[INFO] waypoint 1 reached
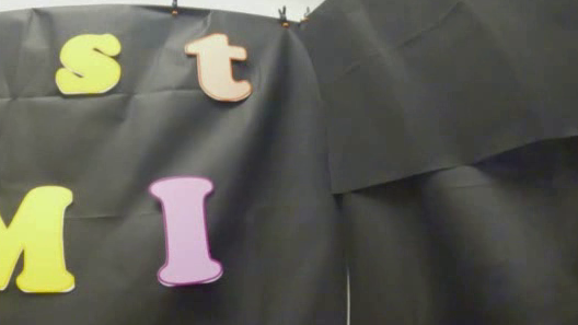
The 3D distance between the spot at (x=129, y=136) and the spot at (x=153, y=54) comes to 336 mm.
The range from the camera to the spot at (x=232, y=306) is 827 mm.
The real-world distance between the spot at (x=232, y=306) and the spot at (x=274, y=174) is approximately 427 mm.
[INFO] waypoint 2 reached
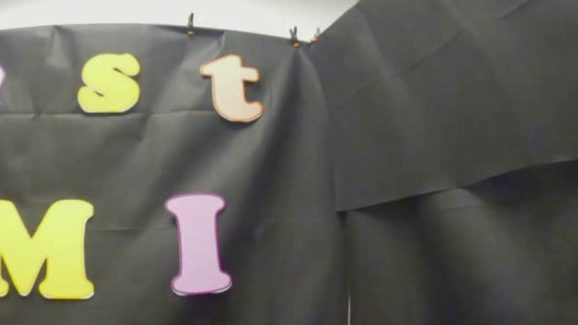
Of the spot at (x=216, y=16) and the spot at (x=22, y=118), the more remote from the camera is the spot at (x=216, y=16).
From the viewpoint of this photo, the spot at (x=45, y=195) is 780 mm away.
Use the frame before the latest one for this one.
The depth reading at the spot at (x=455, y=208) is 709 mm.
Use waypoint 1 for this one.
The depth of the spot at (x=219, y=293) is 823 mm.
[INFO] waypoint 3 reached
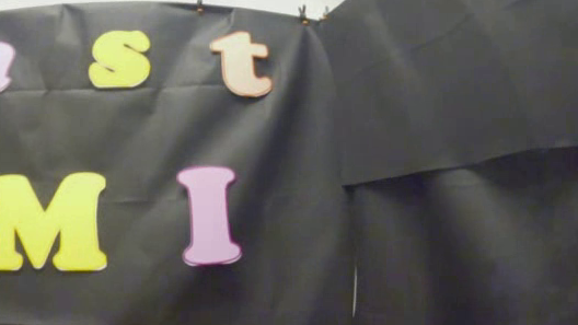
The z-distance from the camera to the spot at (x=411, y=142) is 922 mm.
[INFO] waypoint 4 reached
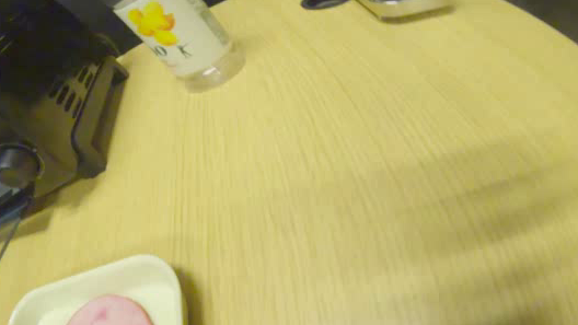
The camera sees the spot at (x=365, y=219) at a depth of 161 mm.
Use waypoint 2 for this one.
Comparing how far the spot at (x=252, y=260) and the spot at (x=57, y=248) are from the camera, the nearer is the spot at (x=57, y=248).
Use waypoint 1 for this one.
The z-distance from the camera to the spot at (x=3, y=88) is 747 mm.
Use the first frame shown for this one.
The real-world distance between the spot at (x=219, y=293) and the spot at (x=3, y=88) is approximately 904 mm.
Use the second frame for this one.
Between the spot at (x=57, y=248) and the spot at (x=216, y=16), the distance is 1186 mm.
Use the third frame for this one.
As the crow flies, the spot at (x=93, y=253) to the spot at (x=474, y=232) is 959 mm.
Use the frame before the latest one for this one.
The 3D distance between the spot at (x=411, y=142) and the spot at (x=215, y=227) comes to 602 mm.
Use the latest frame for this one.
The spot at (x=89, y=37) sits 348 mm from the camera.
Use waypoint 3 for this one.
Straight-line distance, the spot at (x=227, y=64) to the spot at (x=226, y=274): 747 mm.
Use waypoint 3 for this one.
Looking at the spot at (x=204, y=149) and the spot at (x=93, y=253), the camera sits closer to the spot at (x=93, y=253).
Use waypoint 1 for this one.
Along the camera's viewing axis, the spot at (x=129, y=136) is 869 mm out.
